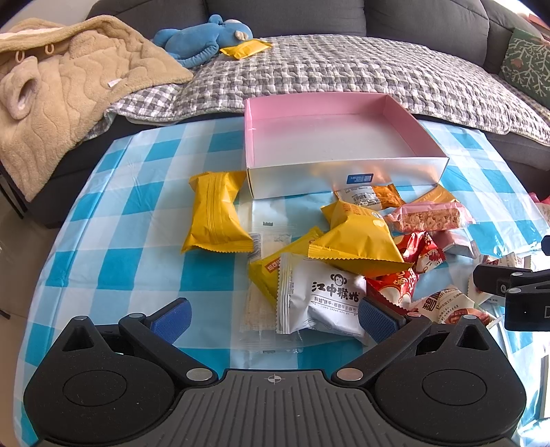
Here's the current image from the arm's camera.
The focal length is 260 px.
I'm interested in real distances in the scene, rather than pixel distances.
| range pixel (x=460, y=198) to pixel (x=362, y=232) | 0.218 metres |
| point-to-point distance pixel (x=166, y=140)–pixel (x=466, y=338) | 0.471 metres |
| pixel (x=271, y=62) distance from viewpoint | 0.445 metres |
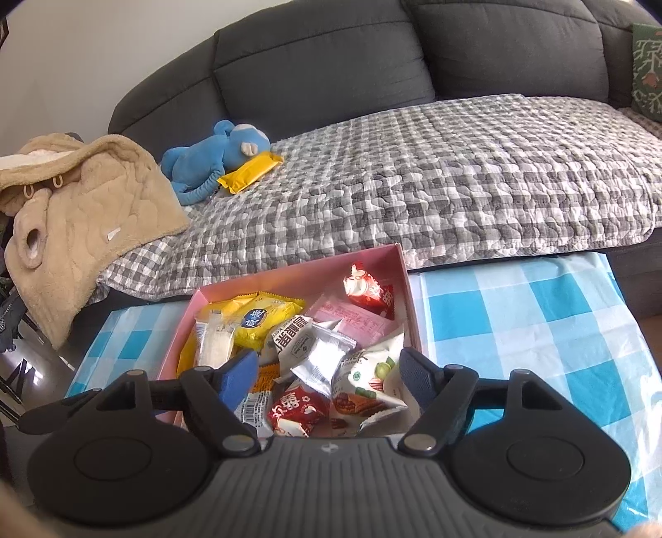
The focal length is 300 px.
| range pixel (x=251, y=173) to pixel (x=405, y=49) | 0.520 metres |
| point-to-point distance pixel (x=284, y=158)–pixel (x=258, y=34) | 0.459 metres |
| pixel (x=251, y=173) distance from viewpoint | 0.557 metres |
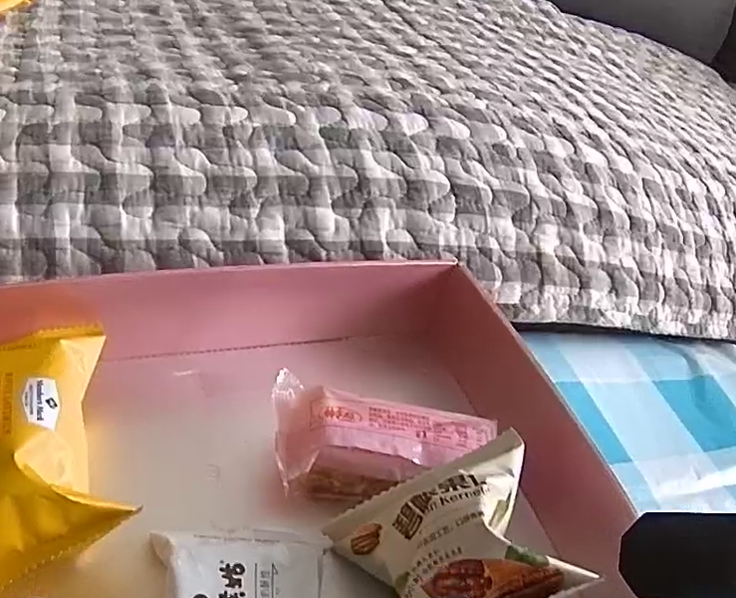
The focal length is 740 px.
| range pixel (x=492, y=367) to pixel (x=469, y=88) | 0.219 metres |
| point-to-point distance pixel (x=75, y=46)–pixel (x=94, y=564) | 0.342 metres |
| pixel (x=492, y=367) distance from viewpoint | 0.329 metres |
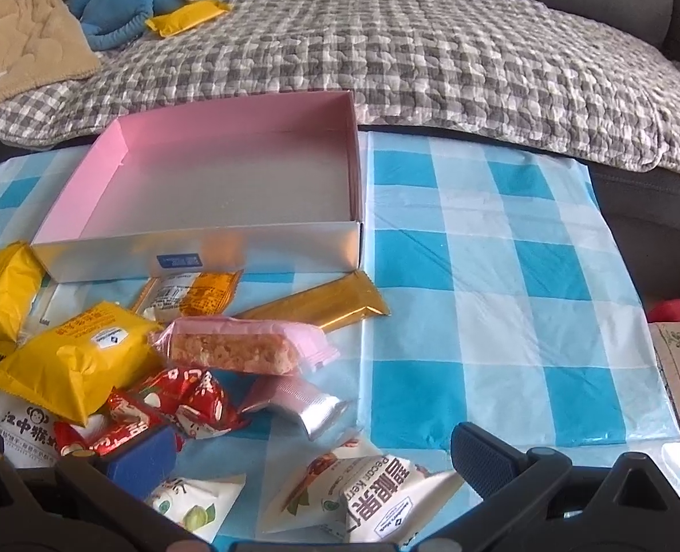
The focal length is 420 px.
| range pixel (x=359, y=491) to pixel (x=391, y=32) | 0.465 metres |
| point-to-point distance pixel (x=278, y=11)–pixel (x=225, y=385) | 0.607 metres |
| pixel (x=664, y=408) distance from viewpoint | 0.220 metres |
